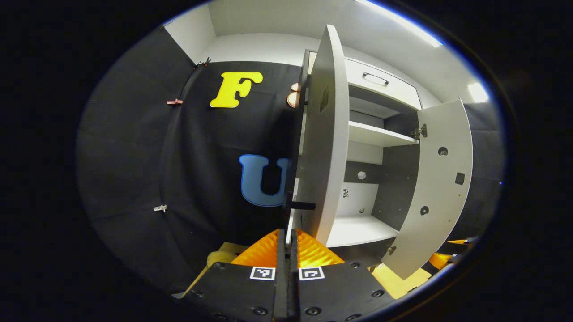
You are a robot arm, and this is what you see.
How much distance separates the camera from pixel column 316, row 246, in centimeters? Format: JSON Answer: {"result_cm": 9.8}
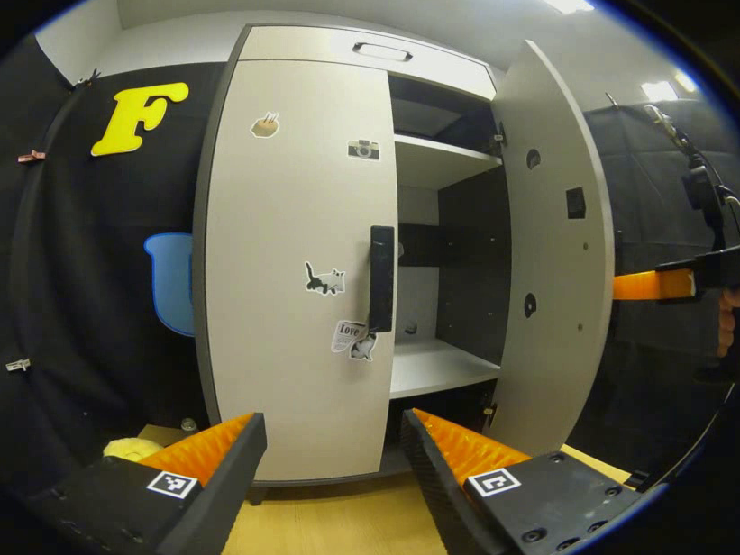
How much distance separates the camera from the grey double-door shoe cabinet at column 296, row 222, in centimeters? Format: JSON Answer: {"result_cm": 34.8}
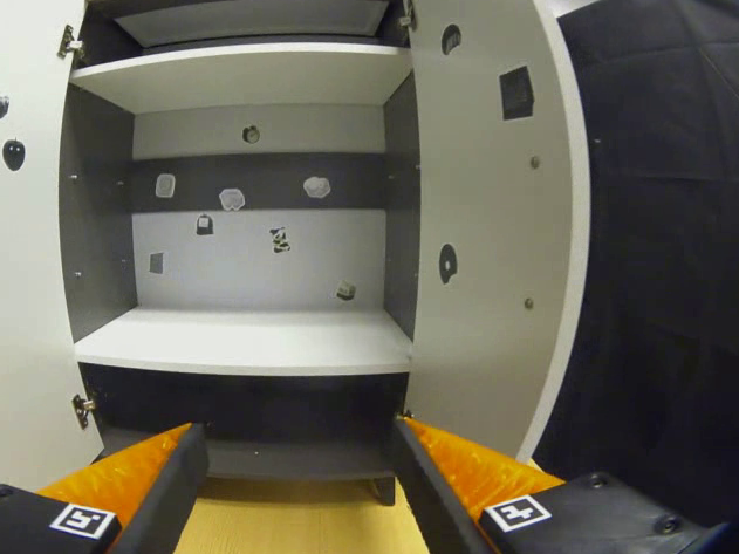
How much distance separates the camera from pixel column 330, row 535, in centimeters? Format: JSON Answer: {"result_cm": 45.7}
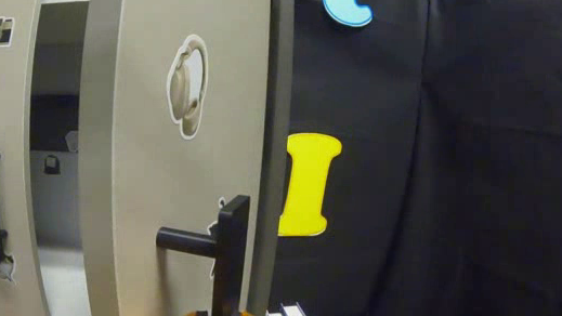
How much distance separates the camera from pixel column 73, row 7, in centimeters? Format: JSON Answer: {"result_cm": 32.1}
